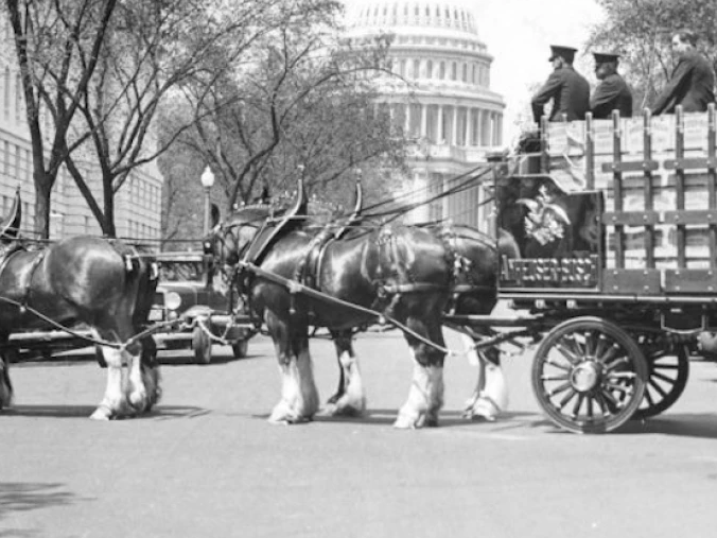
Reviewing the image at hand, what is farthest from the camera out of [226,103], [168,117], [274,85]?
[168,117]

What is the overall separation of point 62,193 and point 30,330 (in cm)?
6147

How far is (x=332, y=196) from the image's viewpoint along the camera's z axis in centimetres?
7947

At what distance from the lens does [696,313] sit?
15.0m

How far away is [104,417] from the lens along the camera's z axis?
685 inches

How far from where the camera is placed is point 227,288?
62.4ft

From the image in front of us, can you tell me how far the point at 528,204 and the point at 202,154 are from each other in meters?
41.4

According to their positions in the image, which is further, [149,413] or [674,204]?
[149,413]

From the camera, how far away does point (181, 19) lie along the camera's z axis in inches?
1534

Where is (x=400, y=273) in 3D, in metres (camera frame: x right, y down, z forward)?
(0.38, 0.04, 16.71)

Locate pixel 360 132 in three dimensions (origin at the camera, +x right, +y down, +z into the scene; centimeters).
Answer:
(6, -482, 6471)

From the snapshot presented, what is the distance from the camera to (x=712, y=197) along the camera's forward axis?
564 inches

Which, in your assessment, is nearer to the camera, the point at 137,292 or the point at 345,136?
the point at 137,292

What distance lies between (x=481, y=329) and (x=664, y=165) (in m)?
2.94

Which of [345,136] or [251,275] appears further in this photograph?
[345,136]

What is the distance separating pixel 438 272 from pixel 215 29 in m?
30.8

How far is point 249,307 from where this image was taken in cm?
1783

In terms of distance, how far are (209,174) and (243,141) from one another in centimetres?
979

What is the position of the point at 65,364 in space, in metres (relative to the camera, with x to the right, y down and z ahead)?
(-4.70, 1.53, 29.44)

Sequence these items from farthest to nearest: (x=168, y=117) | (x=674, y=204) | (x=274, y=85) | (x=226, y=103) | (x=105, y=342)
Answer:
(x=168, y=117) → (x=274, y=85) → (x=226, y=103) → (x=105, y=342) → (x=674, y=204)

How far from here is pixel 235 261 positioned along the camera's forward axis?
18.2 m

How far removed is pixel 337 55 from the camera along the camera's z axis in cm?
5828

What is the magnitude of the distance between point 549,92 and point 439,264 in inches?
71.6
